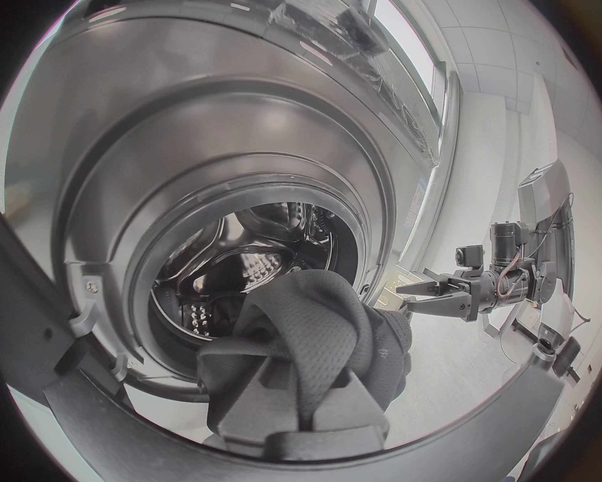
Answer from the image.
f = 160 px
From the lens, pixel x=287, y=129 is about 0.110 meters away.
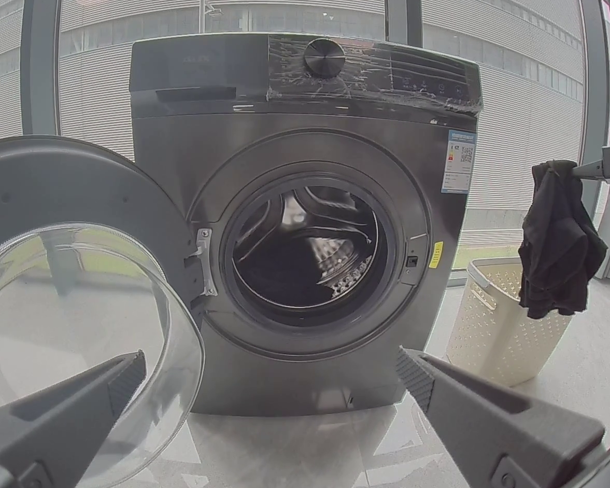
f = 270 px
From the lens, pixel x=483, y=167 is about 1.158 meters away.
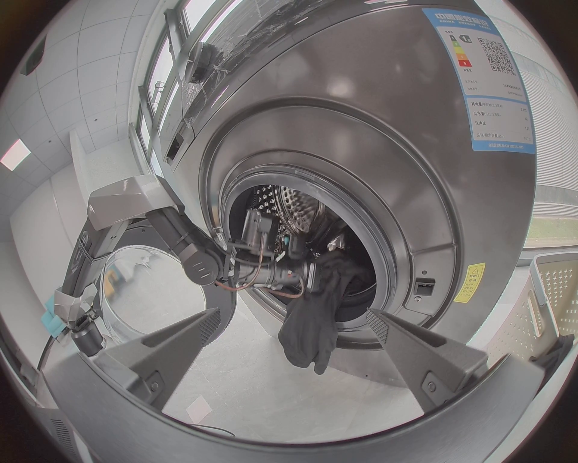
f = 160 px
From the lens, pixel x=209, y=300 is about 0.361 meters away.
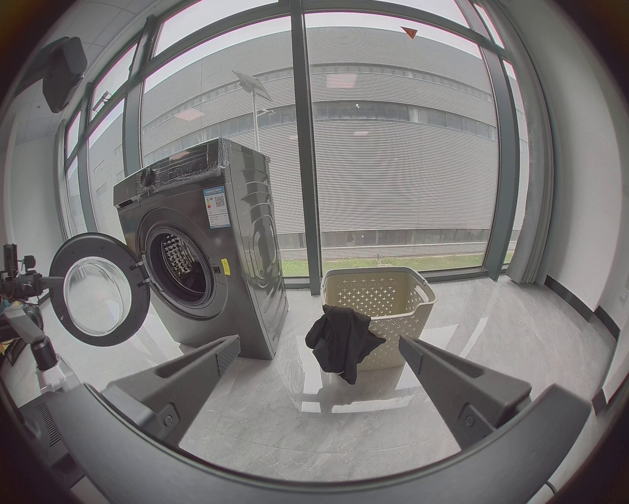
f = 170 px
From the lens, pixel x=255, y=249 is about 0.565 meters away.
